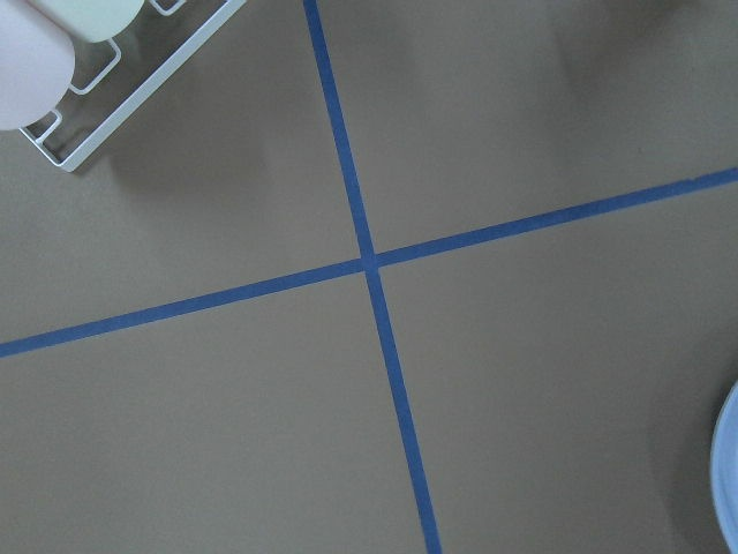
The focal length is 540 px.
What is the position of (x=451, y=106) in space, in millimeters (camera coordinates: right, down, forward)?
(60, -126, 390)

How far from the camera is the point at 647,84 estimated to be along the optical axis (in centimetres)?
38.4

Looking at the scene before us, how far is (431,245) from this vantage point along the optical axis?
14.99 inches

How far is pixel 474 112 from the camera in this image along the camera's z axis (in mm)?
389

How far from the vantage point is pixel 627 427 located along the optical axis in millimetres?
362

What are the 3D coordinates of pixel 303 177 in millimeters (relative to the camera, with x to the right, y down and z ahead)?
(-48, -75, 390)

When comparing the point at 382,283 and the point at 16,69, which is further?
the point at 382,283

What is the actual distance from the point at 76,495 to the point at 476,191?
0.355 meters

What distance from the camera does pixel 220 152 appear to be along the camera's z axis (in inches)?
15.57

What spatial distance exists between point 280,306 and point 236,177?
0.101m

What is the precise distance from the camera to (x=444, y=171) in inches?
15.18

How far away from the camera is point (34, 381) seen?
1.265 ft

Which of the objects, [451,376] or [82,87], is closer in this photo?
[451,376]

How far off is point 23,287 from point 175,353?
12.6 cm

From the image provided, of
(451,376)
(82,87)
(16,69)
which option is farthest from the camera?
(82,87)

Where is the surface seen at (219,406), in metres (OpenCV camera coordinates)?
(-0.105, 0.089, 0.377)

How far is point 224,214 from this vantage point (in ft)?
1.282

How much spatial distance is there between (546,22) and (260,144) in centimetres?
22.8

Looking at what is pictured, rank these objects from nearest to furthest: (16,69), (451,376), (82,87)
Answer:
1. (16,69)
2. (451,376)
3. (82,87)

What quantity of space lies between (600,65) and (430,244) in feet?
0.588

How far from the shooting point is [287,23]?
0.403m

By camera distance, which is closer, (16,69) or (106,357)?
(16,69)

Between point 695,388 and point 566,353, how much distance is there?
3.49 inches
